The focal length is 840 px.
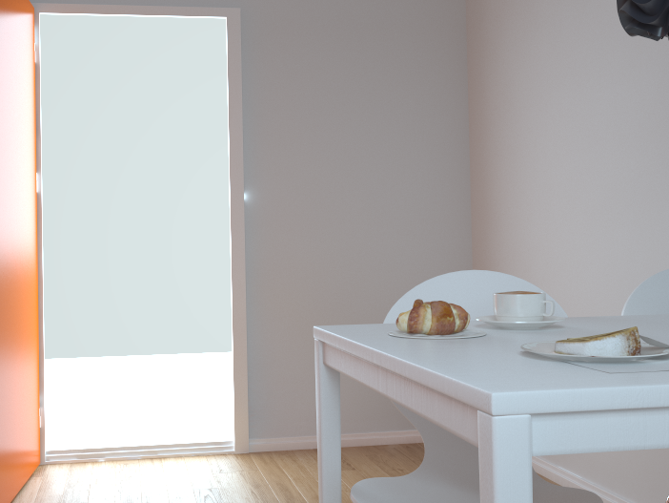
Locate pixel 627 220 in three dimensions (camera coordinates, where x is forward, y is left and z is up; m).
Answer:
(2.94, -0.98, 0.11)

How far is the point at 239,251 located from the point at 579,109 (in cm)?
159

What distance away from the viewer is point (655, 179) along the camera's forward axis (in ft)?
9.15

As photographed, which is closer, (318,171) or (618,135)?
(618,135)

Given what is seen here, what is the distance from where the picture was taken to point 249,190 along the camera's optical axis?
392cm

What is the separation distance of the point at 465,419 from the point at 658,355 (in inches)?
11.4

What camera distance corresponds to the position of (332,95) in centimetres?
402

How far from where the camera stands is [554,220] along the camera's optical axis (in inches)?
134

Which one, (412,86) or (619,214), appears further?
(412,86)

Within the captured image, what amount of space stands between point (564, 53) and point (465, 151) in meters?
0.95

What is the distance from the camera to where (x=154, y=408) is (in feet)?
35.6

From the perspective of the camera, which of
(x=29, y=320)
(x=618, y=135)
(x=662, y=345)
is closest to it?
(x=662, y=345)

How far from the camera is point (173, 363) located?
1539 cm

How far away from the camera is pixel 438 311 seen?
1.45 m

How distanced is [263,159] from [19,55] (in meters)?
1.19

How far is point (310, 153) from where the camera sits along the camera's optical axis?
399cm

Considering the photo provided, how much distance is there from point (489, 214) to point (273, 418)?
1378 millimetres

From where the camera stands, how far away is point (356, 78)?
405 cm

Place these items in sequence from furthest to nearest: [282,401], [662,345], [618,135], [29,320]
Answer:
[282,401] → [29,320] → [618,135] → [662,345]

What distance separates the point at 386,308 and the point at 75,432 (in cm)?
647

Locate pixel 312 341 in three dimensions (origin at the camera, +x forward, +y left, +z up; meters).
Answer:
(3.99, 0.11, -0.42)

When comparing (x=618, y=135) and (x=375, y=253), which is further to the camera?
(x=375, y=253)

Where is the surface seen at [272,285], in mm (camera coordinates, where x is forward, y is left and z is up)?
(3943, 293, -160)
